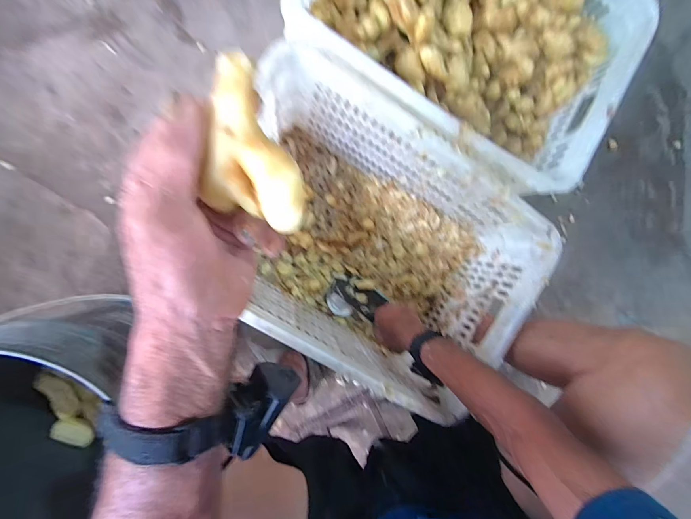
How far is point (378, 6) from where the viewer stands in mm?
491

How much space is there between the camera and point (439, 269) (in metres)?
0.71

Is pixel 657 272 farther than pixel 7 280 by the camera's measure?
Yes

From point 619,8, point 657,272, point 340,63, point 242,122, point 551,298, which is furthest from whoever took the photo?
point 657,272

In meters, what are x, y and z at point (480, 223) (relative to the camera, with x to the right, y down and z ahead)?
(0.264, -0.070, 0.621)

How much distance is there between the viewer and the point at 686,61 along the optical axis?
0.95 m

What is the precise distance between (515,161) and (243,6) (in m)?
0.64

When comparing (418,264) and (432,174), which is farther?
(418,264)

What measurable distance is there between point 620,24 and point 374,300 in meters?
0.66

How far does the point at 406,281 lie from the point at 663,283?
827 mm

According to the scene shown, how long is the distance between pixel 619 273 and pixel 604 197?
0.23 m

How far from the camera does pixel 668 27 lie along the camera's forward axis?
0.89 metres

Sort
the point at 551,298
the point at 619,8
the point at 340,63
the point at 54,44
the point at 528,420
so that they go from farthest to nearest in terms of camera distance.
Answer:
the point at 551,298, the point at 54,44, the point at 619,8, the point at 340,63, the point at 528,420

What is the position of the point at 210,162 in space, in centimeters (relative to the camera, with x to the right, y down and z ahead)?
(-7.1, -5.0, 16.6)

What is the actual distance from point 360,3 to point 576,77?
0.41 m

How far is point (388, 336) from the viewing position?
610 mm

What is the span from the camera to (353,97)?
1.524 feet

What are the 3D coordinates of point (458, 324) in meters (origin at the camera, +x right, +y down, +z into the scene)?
(0.217, 0.126, 0.613)

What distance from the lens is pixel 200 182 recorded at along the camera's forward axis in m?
0.17

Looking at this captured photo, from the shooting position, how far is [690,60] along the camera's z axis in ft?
3.08

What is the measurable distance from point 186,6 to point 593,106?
800 mm

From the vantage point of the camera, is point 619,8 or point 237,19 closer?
point 619,8

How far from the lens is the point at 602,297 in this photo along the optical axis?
0.93m
